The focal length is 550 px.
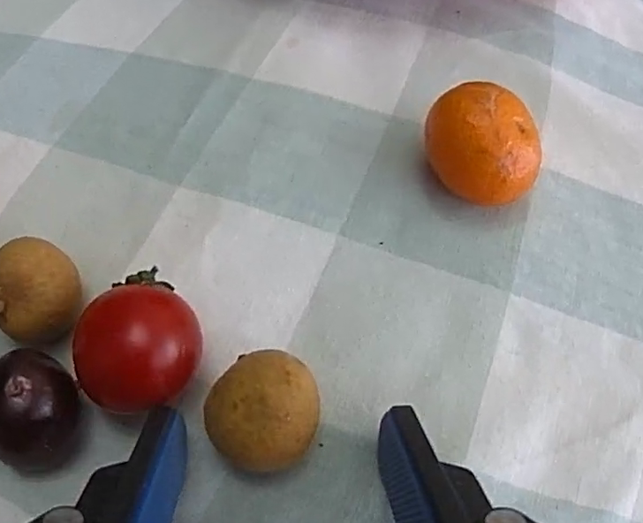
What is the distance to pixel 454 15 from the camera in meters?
0.211

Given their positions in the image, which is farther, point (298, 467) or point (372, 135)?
point (372, 135)

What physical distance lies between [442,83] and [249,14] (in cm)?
8.4

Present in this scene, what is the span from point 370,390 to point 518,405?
4.0cm

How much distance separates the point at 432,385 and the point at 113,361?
0.078 m

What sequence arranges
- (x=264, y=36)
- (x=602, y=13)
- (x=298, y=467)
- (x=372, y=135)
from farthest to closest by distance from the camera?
(x=602, y=13) > (x=264, y=36) > (x=372, y=135) > (x=298, y=467)

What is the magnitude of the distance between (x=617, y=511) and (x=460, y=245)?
0.089 metres

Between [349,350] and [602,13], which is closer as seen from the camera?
[349,350]

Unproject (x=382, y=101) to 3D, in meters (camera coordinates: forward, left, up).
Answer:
(0.184, -0.022, 0.056)

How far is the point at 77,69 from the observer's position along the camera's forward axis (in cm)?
19.2

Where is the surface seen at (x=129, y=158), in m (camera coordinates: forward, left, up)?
(0.169, 0.063, 0.034)

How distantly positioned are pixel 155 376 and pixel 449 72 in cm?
15.2

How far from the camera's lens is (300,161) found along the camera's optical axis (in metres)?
0.169

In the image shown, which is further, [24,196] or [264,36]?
[264,36]

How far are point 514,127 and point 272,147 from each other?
0.249ft

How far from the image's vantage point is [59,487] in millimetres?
114

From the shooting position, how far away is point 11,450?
0.103m

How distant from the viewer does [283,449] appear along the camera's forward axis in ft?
0.357

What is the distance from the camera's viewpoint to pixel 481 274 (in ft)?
0.500

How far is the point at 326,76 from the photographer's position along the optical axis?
0.189 meters

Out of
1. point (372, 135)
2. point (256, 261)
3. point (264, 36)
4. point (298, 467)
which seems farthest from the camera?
point (264, 36)

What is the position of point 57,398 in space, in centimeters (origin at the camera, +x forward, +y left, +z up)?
(10.9, 5.9, -3.1)

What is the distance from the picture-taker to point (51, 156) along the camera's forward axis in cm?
16.9
